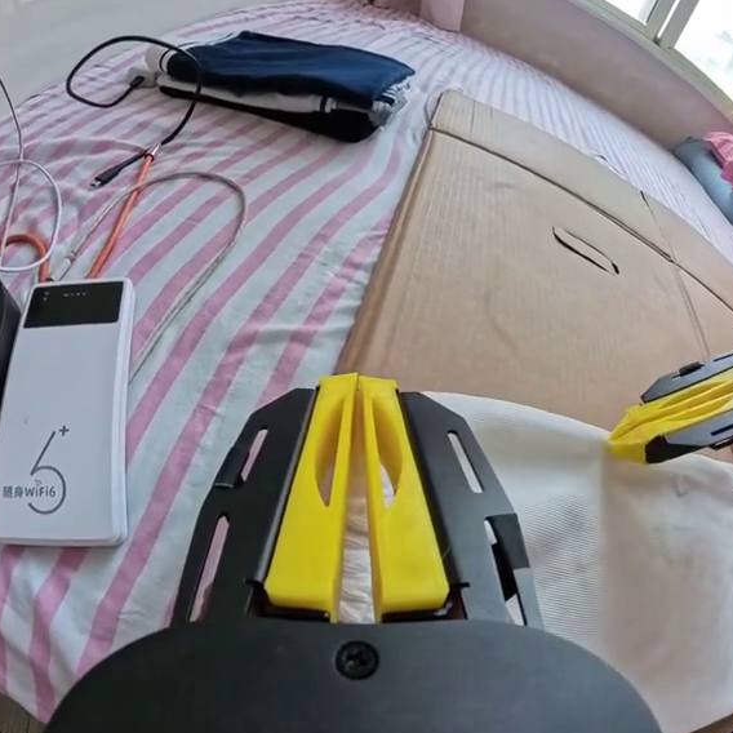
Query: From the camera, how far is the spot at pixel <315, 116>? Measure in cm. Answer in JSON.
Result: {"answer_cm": 55.7}
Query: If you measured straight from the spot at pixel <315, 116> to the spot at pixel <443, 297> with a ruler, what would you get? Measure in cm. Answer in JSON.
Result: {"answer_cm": 42.4}
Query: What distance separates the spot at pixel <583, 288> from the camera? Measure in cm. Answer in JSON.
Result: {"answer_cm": 51.7}
